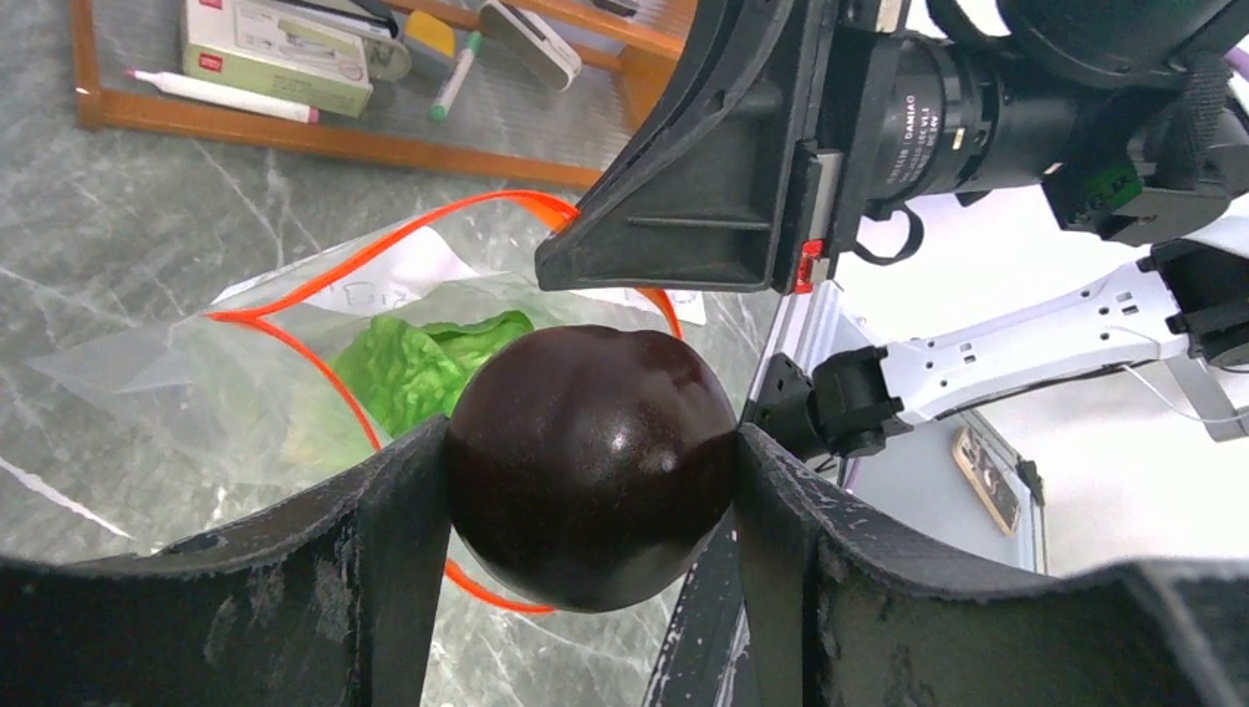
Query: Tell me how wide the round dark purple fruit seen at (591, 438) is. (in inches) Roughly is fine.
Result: 2 inches
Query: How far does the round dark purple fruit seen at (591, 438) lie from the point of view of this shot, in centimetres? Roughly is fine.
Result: 11 centimetres
